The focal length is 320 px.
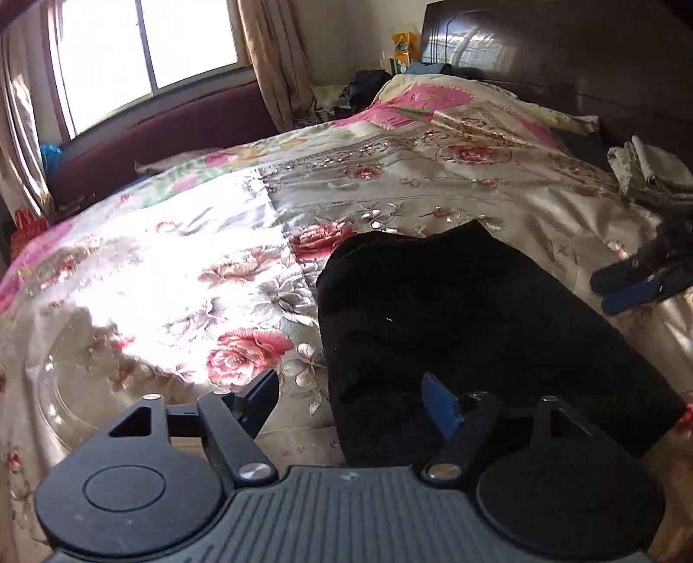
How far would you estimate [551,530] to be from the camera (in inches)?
1.44

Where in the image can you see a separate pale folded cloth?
(650, 178)

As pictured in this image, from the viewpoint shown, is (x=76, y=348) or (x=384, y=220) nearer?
(x=76, y=348)

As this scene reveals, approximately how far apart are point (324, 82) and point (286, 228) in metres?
2.00

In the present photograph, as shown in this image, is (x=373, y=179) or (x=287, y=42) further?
(x=287, y=42)

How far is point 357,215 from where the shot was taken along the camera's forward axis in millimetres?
451

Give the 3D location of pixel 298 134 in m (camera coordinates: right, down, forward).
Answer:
(-0.179, -0.581, 1.020)

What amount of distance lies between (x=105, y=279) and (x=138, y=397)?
0.977 ft

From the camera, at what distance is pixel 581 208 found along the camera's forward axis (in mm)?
398

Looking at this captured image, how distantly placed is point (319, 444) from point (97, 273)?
1.622 ft

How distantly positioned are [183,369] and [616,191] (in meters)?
0.71

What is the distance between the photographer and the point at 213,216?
0.53 metres

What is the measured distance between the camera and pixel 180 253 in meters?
0.44

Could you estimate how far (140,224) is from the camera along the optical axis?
0.58m

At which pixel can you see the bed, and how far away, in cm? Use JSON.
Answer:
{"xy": [165, 277], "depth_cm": 38.4}

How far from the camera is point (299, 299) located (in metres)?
0.31

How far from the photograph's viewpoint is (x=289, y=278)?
0.35m

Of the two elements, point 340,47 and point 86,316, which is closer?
point 86,316

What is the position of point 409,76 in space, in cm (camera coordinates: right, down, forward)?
(25.8, -95.8, 111.9)
